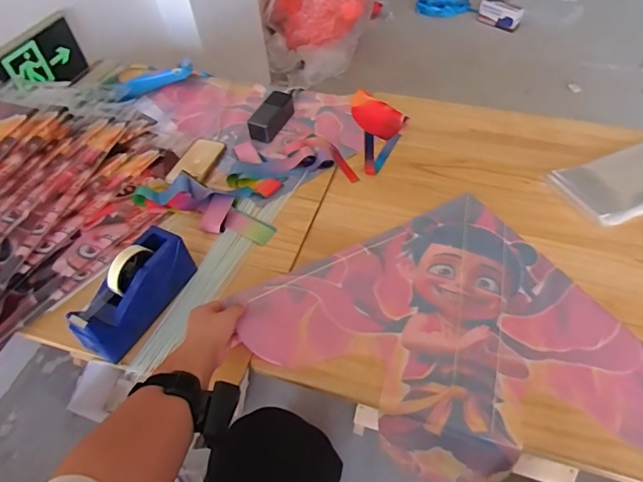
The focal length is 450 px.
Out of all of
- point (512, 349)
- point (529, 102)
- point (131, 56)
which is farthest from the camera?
point (529, 102)

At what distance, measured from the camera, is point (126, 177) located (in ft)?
3.006

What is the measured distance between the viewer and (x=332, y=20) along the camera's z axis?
77.87 inches

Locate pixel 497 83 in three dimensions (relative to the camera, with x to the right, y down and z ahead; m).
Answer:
(0.811, -0.724, 2.057)

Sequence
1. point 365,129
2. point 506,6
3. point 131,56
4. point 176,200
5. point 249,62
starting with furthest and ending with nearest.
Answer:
point 506,6
point 249,62
point 131,56
point 365,129
point 176,200

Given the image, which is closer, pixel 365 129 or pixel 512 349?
pixel 512 349

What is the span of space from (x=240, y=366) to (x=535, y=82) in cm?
191.1

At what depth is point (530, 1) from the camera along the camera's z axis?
2.333 metres

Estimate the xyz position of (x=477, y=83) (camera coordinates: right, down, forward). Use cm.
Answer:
(72.7, -73.2, 208.2)

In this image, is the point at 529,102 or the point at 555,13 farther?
the point at 555,13

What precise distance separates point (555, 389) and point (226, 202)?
64.2cm

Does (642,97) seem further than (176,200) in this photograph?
Yes

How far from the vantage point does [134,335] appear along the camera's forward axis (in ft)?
2.323

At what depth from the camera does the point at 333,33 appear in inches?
80.47

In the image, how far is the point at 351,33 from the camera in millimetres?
2149

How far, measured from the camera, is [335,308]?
0.737 metres

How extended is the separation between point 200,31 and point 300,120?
2.199ft

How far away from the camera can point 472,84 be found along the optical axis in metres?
2.087

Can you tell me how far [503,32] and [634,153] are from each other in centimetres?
153.3

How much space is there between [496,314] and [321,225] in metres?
0.352

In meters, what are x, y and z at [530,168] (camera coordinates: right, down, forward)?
(0.434, -0.149, 0.923)

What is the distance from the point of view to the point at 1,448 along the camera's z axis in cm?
112.9

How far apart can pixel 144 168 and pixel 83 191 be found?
12.7 cm
